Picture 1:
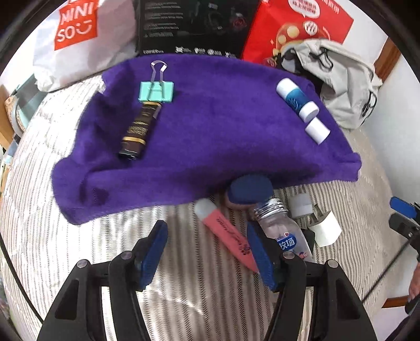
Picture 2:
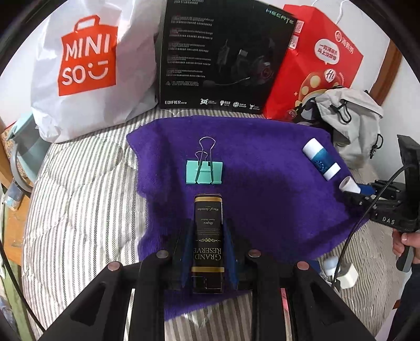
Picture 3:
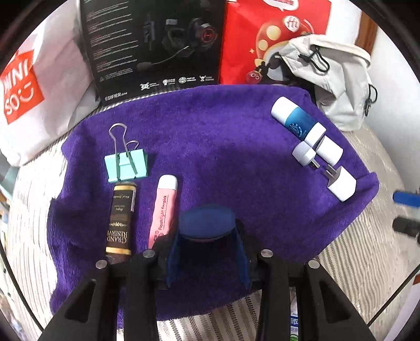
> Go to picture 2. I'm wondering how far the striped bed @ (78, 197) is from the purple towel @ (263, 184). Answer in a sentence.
The straight-line distance between the purple towel @ (263, 184) and the striped bed @ (78, 197) is 10 inches.
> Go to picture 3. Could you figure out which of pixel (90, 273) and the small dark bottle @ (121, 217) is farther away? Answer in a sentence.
Between pixel (90, 273) and the small dark bottle @ (121, 217), the more distant from the lens is the small dark bottle @ (121, 217).
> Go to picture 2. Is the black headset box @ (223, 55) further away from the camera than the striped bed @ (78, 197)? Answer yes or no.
Yes
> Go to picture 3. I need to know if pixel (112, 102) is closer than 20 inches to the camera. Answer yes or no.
Yes
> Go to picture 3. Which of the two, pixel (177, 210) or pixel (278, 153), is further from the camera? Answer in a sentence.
Measured from the camera, the farther of pixel (177, 210) and pixel (278, 153) is pixel (278, 153).
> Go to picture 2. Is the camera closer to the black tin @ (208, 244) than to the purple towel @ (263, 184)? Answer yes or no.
Yes
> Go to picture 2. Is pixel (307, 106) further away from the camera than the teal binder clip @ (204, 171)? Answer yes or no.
Yes
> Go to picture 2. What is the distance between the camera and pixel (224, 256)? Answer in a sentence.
The distance between the lens and pixel (224, 256) is 4 inches.
